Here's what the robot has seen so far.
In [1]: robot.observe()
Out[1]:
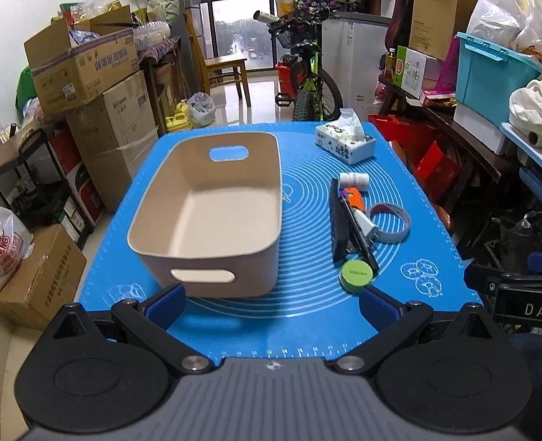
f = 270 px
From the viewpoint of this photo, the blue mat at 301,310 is 349 millimeters away.
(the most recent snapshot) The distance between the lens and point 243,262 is 291 millimeters.
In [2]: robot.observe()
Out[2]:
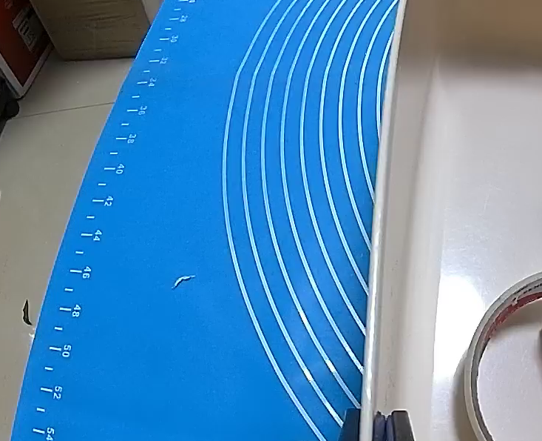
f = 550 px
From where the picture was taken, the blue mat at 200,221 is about 263 millimeters away.
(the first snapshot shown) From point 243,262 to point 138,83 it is 1206 millimeters.
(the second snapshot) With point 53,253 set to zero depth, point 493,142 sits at -573 millimeters.
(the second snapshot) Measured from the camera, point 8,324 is 783 millimeters away.
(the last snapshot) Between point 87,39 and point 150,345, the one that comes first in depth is point 150,345.
